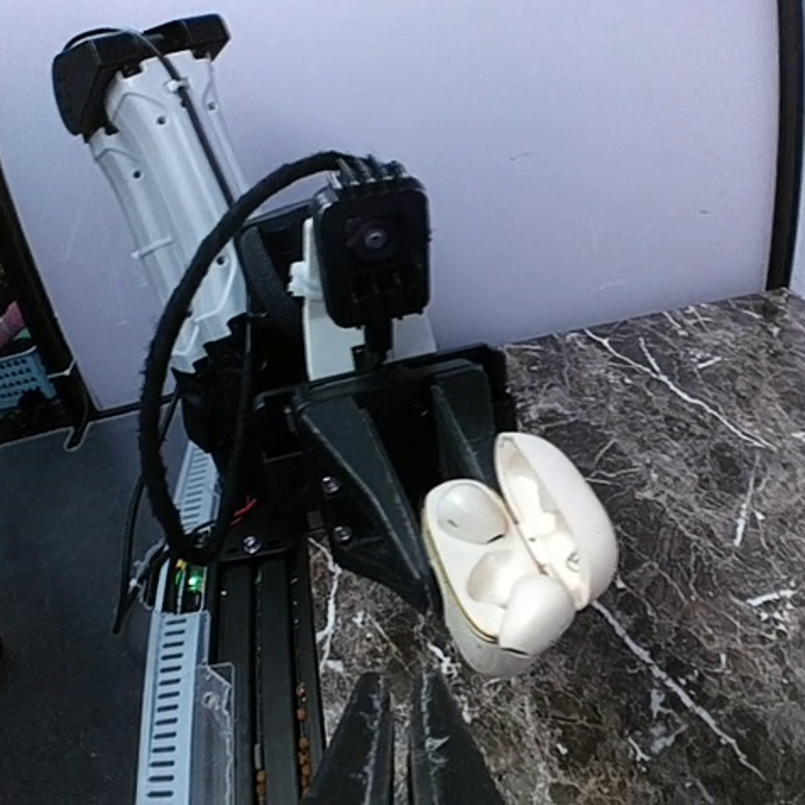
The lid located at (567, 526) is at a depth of 12 centimetres.
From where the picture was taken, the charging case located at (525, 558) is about 13 centimetres away.
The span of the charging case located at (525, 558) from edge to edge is 4 centimetres.
